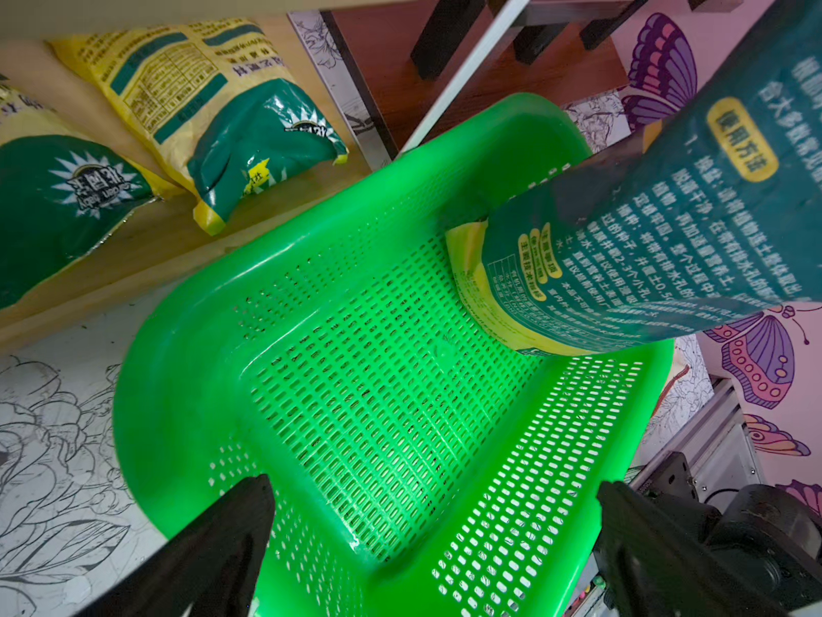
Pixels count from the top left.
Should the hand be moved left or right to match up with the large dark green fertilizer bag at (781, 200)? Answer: right
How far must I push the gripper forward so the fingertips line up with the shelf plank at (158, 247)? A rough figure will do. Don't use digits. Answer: thirteen centimetres
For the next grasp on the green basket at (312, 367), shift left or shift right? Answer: left
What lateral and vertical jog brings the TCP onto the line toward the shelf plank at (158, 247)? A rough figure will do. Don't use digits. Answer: left: sixteen centimetres / up: three centimetres
